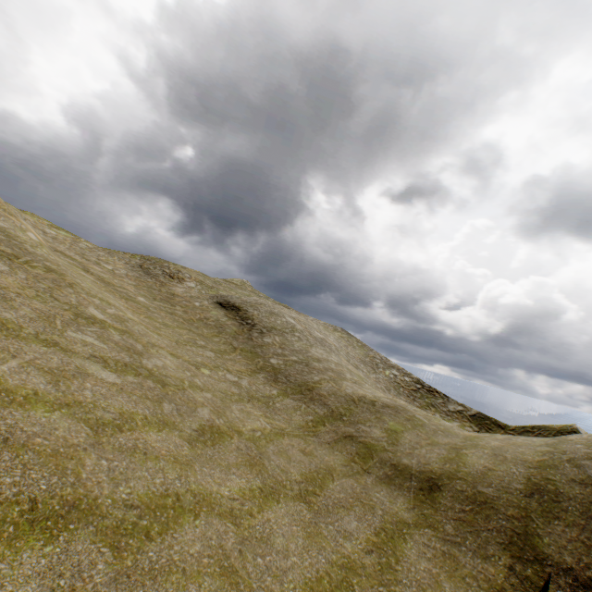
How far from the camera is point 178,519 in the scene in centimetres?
707

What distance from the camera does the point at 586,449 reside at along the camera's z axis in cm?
1307

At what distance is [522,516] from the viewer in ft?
33.7

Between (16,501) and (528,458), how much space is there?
17.4 metres

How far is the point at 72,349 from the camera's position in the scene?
10.5 meters

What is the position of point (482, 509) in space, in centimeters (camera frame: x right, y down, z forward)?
(675, 772, 1072)

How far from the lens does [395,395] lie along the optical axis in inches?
1369

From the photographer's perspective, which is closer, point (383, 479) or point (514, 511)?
point (514, 511)

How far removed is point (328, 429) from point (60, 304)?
45.0 ft

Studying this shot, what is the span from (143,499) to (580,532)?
1336 centimetres

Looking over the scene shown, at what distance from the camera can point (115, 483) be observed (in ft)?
22.7

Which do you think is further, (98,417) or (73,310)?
(73,310)

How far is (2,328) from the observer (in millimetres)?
8914

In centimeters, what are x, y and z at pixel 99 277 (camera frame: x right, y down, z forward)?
(-1556, -143, 2344)

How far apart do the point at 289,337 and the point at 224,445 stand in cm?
1768

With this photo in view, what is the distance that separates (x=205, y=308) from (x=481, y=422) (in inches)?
1311

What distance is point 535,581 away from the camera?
8.44 m

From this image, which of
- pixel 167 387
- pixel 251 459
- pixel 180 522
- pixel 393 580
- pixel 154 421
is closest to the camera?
pixel 180 522

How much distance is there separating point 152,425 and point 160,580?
458 centimetres

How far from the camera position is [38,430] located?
267 inches

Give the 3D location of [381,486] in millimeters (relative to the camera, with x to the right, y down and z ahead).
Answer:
(3491, 7756, 12078)

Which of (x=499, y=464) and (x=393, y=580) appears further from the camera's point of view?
(x=499, y=464)

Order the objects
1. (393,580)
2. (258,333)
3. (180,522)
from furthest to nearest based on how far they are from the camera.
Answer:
(258,333), (393,580), (180,522)
